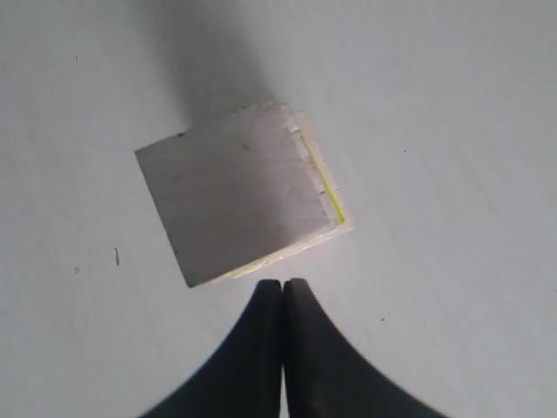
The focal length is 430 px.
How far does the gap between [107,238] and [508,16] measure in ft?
1.22

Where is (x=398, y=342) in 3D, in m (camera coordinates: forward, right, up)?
(0.325, 0.091, -0.113)

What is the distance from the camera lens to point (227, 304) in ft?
1.09

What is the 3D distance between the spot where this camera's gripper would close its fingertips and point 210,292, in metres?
0.22

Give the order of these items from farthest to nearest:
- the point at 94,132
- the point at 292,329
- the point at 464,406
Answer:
the point at 94,132
the point at 464,406
the point at 292,329

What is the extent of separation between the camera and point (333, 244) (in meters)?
0.34

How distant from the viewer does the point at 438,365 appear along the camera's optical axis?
0.32 meters

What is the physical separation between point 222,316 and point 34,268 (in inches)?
6.01

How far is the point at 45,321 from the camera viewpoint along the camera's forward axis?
0.34 meters

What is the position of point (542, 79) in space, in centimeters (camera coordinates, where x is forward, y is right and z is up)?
(34.8, 21.3, 9.0)

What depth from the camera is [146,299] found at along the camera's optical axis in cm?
33.5

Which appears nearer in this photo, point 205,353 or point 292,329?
point 292,329

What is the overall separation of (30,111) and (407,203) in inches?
12.33

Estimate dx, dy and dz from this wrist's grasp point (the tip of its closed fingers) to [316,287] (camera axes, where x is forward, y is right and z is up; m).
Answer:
(0.211, 0.028, -0.040)

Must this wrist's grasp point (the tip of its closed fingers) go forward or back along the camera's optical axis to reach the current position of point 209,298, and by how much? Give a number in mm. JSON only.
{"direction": "forward", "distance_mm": 213}

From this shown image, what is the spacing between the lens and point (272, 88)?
1.151 feet

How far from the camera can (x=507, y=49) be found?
1.153 ft

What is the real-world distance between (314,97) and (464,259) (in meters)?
0.17

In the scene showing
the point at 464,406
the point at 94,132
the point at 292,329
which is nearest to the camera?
the point at 292,329

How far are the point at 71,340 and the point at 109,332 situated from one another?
2.9cm

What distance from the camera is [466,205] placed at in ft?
1.10

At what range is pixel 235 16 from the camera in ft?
1.18

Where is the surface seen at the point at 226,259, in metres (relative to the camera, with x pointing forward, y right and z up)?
(0.105, -0.012, -0.016)

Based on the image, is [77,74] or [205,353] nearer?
[205,353]

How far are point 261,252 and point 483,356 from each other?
0.29 metres

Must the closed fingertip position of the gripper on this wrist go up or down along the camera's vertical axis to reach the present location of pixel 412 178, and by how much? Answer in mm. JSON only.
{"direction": "up", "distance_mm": 44}

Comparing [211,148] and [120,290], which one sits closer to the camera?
[211,148]
